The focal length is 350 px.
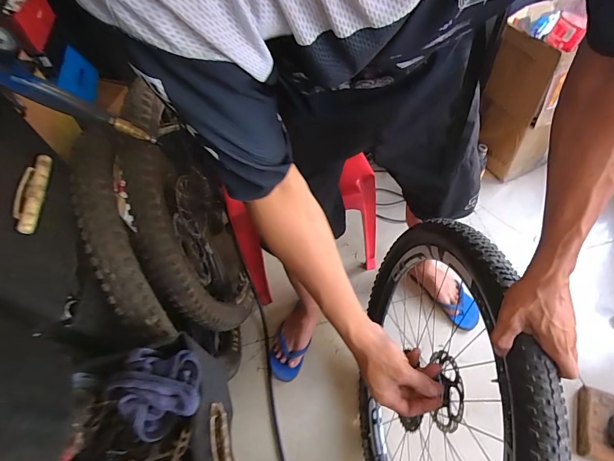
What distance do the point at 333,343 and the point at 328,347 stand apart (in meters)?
0.021

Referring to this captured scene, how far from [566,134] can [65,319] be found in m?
0.719

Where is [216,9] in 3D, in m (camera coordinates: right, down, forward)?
(-0.056, -0.139, 0.235)

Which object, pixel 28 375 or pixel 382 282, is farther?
pixel 382 282

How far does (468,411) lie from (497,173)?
40.04 inches

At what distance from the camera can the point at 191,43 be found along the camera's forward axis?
0.803 feet

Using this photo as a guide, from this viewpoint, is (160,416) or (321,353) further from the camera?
(321,353)

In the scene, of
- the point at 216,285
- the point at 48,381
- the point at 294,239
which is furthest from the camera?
the point at 216,285

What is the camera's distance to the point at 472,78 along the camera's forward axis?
1.854ft

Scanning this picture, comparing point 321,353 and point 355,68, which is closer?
point 355,68

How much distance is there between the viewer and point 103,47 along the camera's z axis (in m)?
0.956

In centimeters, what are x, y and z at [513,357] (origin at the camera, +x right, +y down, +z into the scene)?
(25.7, 15.8, 41.4)

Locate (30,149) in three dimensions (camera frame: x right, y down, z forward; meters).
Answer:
(-0.415, -0.121, 0.578)

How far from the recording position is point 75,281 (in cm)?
60.1

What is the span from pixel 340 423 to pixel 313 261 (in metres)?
0.725

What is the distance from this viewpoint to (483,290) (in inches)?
19.33

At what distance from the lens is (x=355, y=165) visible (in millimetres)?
888

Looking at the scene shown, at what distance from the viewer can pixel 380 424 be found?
879 mm

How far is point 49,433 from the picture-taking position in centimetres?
43.9

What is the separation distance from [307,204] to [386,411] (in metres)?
0.705

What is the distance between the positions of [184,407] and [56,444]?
148 mm

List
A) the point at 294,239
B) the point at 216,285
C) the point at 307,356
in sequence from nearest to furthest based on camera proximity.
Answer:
the point at 294,239 < the point at 307,356 < the point at 216,285

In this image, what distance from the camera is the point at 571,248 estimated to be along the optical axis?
0.379m
